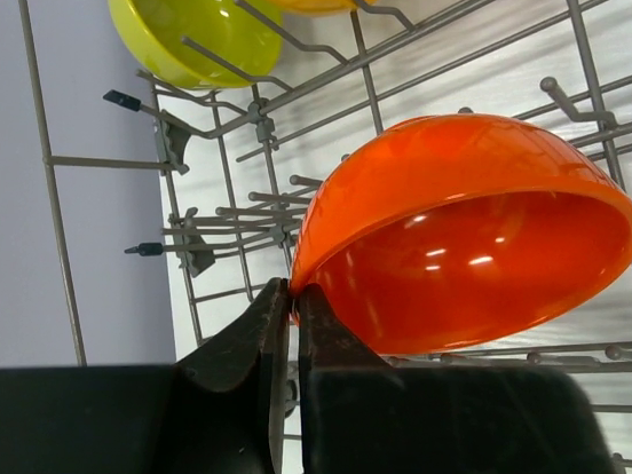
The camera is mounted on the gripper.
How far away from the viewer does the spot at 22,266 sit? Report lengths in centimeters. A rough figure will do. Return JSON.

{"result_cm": 38}

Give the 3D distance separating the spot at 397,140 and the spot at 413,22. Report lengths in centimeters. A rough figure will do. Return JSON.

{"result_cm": 20}

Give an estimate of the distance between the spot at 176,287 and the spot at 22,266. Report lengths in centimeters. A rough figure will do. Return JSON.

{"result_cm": 14}

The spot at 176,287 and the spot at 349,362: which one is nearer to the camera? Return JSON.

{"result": "spot at 349,362"}

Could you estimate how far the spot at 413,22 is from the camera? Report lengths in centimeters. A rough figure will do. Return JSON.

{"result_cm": 27}

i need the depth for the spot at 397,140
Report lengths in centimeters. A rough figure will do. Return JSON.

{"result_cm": 11}

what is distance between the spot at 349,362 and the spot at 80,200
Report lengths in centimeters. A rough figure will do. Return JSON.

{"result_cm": 41}

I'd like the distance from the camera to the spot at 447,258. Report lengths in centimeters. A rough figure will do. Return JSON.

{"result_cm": 18}

